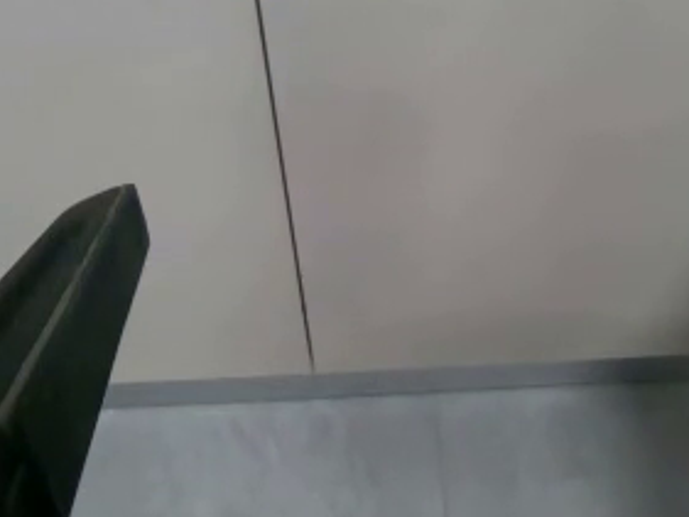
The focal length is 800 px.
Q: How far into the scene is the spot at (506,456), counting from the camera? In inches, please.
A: 32.3 in
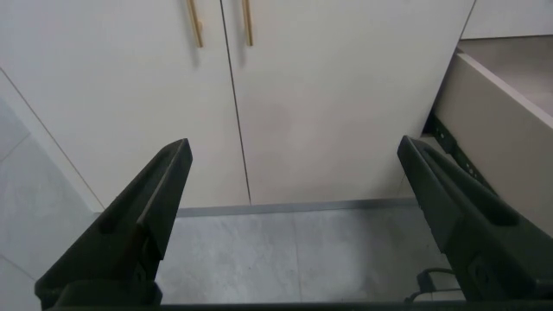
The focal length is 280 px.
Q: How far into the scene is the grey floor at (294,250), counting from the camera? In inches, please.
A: 30.8 in
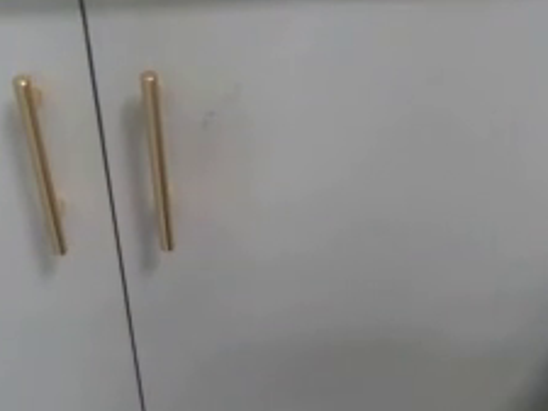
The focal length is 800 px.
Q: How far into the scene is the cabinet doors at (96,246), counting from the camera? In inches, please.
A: 24.2 in
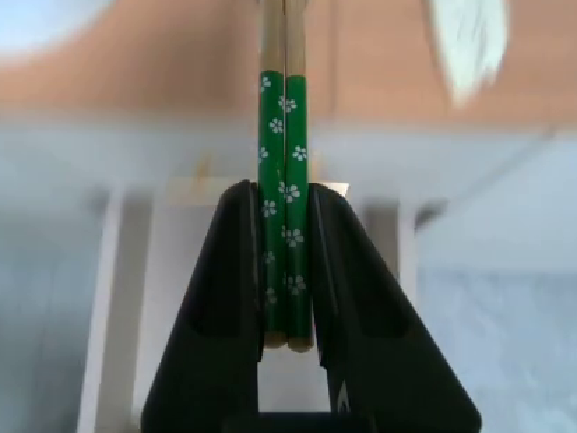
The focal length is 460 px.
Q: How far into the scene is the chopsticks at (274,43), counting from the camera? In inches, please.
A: 5.6 in
